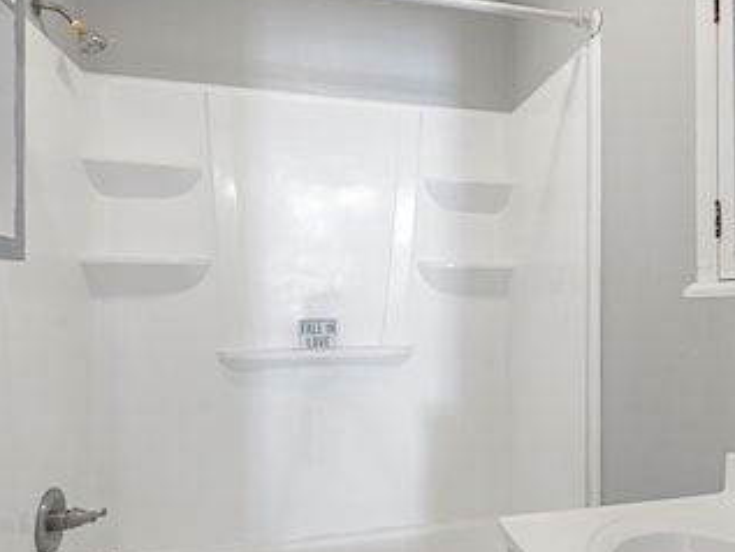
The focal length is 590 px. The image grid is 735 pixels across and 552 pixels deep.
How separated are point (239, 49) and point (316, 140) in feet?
1.37

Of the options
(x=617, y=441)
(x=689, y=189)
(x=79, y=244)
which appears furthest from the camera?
(x=79, y=244)

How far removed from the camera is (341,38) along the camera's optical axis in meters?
2.45

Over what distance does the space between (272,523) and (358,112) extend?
5.28ft

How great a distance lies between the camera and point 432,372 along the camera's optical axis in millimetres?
2426

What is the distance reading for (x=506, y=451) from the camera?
2.38 metres

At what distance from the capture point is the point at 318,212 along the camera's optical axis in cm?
242

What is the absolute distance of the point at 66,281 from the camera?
205 centimetres

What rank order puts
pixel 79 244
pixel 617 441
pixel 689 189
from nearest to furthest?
1. pixel 689 189
2. pixel 617 441
3. pixel 79 244

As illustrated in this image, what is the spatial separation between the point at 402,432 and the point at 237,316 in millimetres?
777

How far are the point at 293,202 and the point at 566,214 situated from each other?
41.9 inches

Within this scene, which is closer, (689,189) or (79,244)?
(689,189)

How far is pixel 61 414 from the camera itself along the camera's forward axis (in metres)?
1.99

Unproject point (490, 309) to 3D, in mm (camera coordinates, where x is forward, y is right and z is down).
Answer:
(2462, 533, 146)

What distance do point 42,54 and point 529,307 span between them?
167 cm

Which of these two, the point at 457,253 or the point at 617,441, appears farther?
the point at 457,253

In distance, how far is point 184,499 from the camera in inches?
89.6

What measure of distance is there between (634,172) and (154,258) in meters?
1.63

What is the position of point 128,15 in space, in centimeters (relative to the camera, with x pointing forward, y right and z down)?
(239, -80, -90)

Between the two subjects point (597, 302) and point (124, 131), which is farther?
point (124, 131)

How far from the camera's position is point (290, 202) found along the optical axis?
240cm

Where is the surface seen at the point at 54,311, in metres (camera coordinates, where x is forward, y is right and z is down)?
(1.95, -0.87, 0.12)

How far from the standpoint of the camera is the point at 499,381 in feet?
7.97
